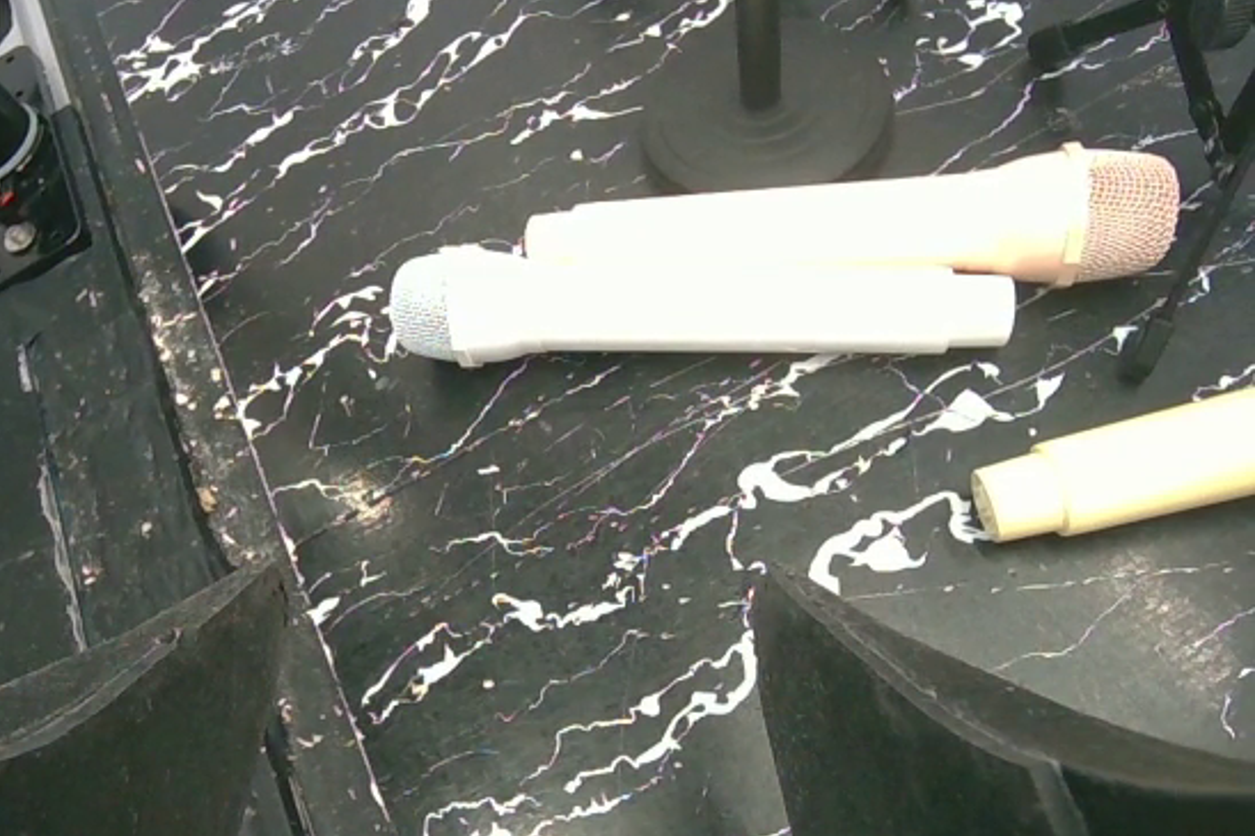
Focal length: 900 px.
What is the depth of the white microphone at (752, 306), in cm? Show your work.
Actual span ≈ 23.1 cm
Opposite edges: (390, 306), (1013, 306)
Span in pixels = 1013 - 390 = 623 px
Depth = focal length * actual span / span in pixels = 900 * 23.1 / 623 = 33.4 cm
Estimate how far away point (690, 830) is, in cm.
29.2
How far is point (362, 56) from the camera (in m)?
0.494
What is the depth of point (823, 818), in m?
0.115
